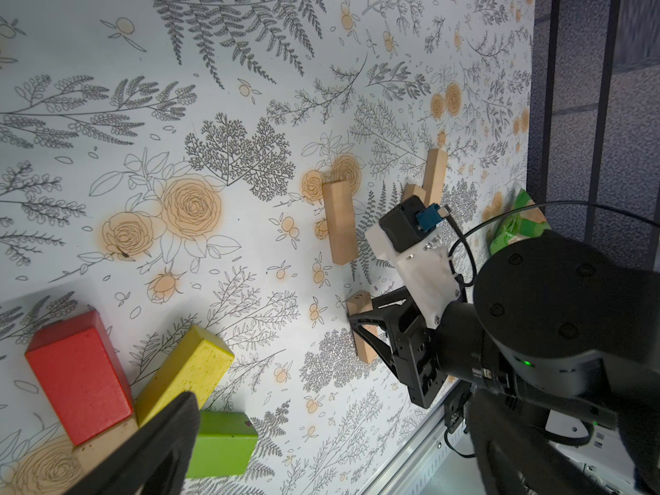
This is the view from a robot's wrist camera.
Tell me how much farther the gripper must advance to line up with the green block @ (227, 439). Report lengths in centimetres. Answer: It's 6.1 cm.
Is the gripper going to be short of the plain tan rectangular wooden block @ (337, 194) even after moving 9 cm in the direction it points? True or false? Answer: True
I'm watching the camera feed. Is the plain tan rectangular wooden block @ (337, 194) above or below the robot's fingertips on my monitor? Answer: The plain tan rectangular wooden block @ (337, 194) appears above the robot's fingertips in the photo.
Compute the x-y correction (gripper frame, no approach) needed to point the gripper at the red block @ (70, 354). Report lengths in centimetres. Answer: Go 13.5 cm left and 2.5 cm down.
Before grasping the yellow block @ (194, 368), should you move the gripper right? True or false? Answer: False
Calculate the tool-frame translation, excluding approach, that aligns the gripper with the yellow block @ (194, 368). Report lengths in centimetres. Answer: You'd move 8.9 cm left and 6.3 cm down.
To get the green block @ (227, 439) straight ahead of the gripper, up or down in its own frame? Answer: It's down.
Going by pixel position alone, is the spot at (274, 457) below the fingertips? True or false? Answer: True.
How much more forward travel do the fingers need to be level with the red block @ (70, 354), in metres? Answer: Roughly 0.043 m.
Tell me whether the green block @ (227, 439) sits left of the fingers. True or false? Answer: True
